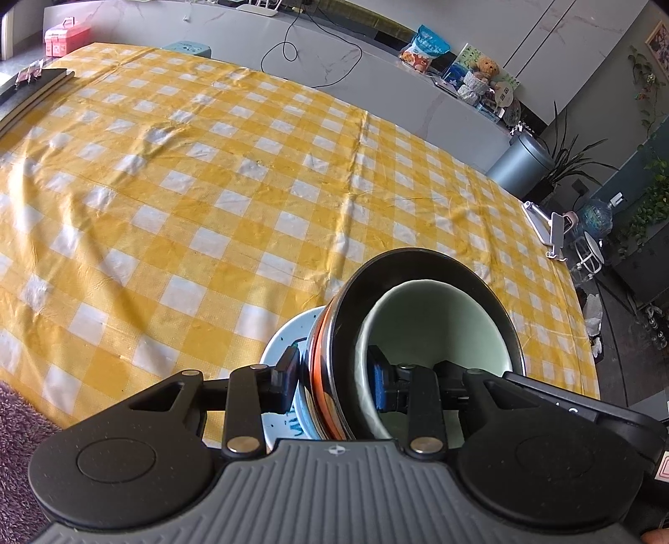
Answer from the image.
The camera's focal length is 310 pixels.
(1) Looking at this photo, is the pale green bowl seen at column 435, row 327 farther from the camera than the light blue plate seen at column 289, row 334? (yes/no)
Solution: No.
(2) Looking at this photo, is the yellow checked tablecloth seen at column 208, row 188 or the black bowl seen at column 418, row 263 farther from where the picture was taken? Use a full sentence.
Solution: Of the two, the yellow checked tablecloth seen at column 208, row 188 and the black bowl seen at column 418, row 263, the farther is the yellow checked tablecloth.
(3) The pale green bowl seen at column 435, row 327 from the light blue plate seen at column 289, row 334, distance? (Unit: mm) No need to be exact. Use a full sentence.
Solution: The distance of the pale green bowl seen at column 435, row 327 from the light blue plate seen at column 289, row 334 is about 100 mm.
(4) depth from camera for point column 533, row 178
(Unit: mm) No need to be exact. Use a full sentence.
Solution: Point column 533, row 178 lies at roughly 1234 mm from the camera.
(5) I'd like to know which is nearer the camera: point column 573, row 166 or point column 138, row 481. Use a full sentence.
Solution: For point column 573, row 166 versus point column 138, row 481, closer to the camera is point column 138, row 481.
